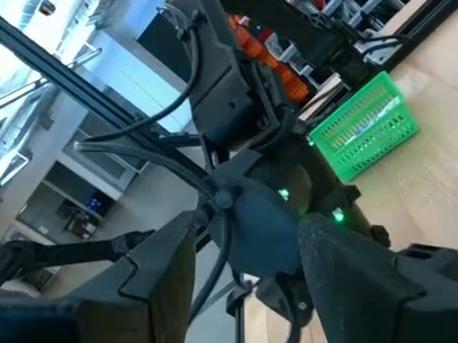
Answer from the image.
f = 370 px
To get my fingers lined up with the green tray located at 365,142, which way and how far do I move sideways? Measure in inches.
7.8 right
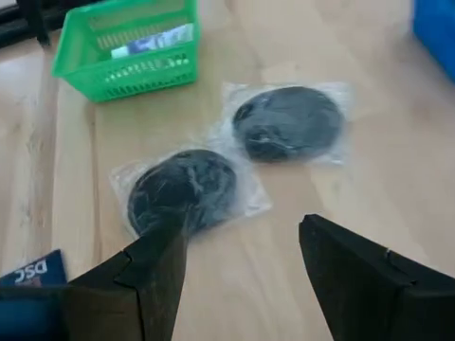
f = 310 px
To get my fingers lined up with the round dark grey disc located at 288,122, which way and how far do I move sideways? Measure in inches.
2.2 right
